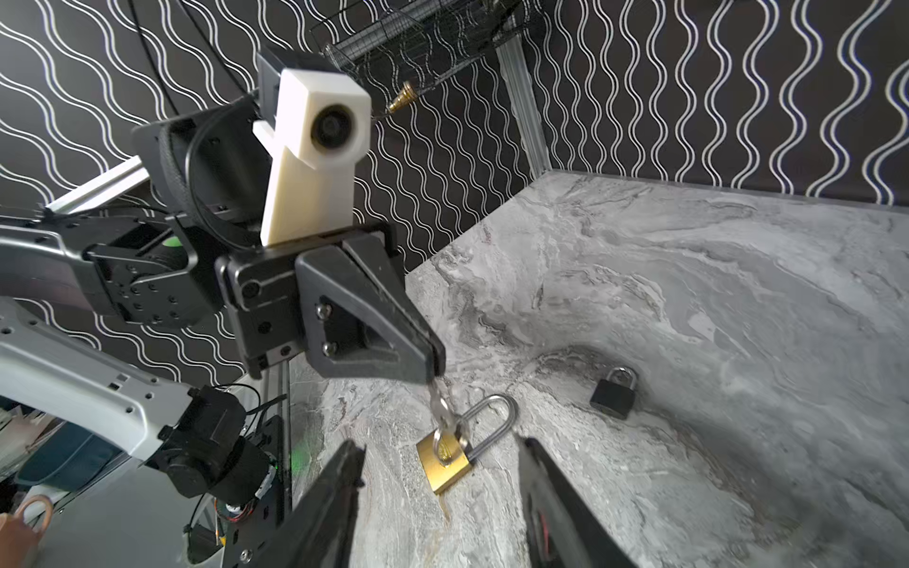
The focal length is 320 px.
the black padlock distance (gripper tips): 280 mm
